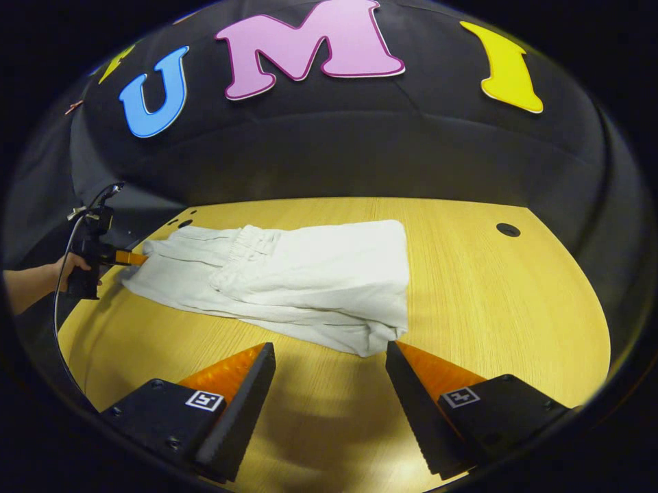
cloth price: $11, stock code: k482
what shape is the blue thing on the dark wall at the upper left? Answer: it's shaped like a letter u.
Can you tell how far pixel (371,383) is from the camera? Answer: approx. 6.2 inches
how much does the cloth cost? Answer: $11
Which object, pixel (318,355) or pixel (229,400), has more distance to the camera? Answer: pixel (318,355)
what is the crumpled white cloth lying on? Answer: it's lying on the wooden table.
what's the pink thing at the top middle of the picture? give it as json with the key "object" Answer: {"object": "letter m"}
Work out which of pixel (432,261) and the wooden table seen at (500,307) is closer to the camera. Answer: the wooden table seen at (500,307)
Camera distance of pixel (233,347)? Answer: approx. 8.2 inches
